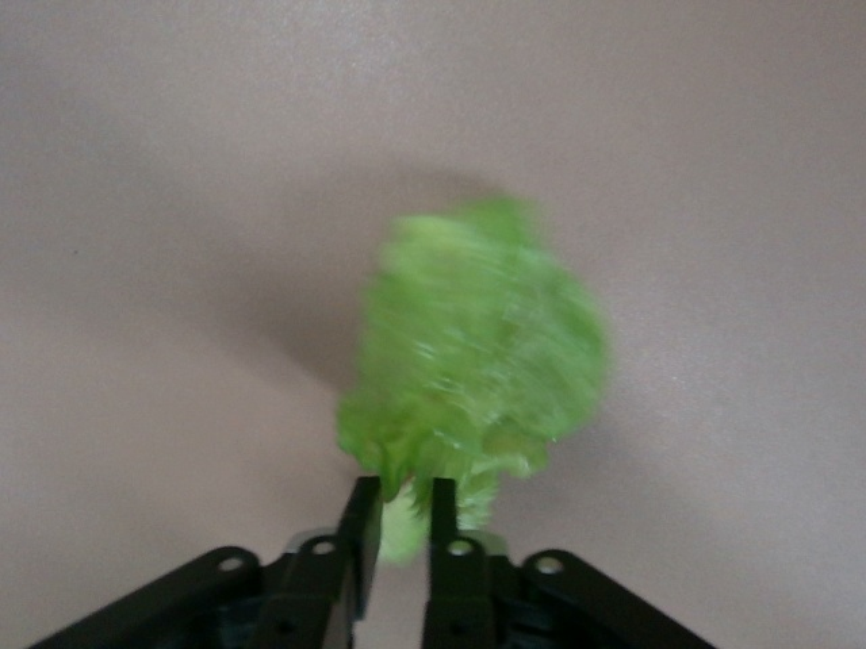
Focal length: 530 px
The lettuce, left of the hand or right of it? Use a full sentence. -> Compared with the jaws, the lettuce is off to the right.
